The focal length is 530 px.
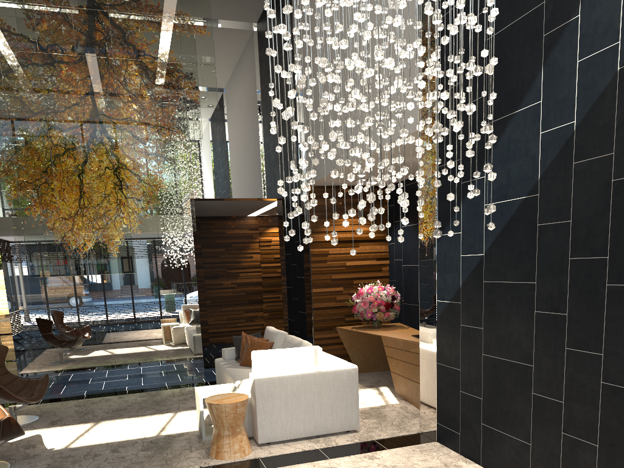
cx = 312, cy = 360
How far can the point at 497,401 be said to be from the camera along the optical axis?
3.95 metres

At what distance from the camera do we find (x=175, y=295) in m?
8.61

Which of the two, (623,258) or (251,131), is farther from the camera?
(251,131)

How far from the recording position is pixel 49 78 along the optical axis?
6.81 metres

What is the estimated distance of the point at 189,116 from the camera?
8.26 m

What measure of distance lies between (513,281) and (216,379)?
210 inches

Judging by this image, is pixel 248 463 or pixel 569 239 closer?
pixel 569 239

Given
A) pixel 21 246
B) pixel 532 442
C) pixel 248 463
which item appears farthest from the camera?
pixel 21 246

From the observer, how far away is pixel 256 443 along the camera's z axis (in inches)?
197

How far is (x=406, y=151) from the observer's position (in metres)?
5.57

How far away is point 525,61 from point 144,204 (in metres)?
5.50

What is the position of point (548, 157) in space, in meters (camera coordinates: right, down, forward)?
(1.46, -1.25, 3.25)

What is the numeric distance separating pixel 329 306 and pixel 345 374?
311 cm

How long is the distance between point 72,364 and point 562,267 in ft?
24.1

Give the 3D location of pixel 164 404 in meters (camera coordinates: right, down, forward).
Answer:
(-1.86, 0.56, 6.62)

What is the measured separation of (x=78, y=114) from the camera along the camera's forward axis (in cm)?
697

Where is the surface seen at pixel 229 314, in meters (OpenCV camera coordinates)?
(-1.86, -1.04, 11.86)

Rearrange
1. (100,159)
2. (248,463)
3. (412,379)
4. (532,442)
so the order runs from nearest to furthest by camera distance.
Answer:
(532,442)
(248,463)
(412,379)
(100,159)

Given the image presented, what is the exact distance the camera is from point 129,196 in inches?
288

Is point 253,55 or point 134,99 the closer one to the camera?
point 134,99

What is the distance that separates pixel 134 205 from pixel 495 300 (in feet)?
18.0

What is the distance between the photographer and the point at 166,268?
8.50 m

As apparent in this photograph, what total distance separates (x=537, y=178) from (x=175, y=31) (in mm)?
6061
